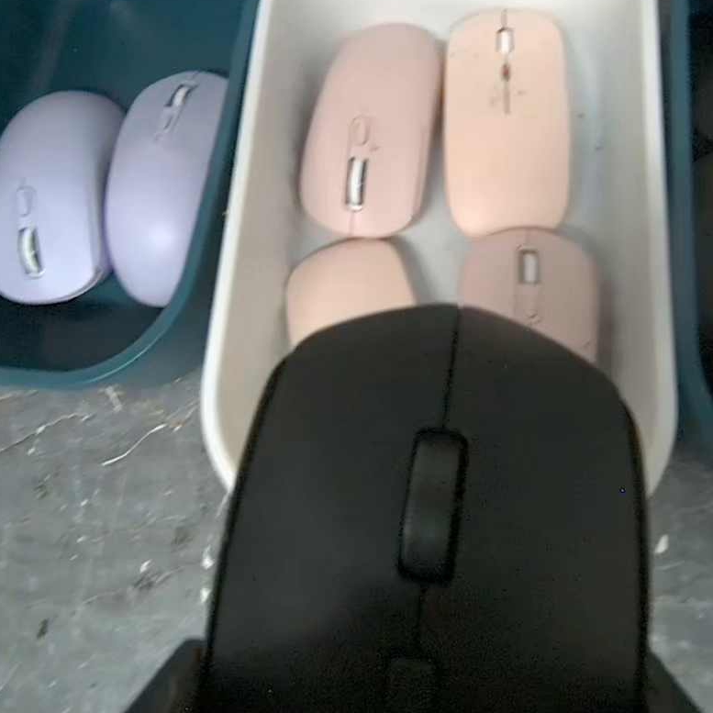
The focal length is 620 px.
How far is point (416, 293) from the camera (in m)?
0.28
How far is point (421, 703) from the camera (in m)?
0.07
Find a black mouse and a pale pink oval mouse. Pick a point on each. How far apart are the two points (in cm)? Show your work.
Black mouse: pixel (428, 640), depth ≈ 7.0 cm
Pale pink oval mouse: pixel (367, 150), depth ≈ 26.9 cm
Gap in the image plane ≈ 10.4 cm
Depth gap = 26.9 - 7.0 = 19.9 cm
Straight-line distance = √(gap in the image plane² + depth gap²) = √(10.4² + 19.9²) = 22.5 cm
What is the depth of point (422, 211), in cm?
29.2
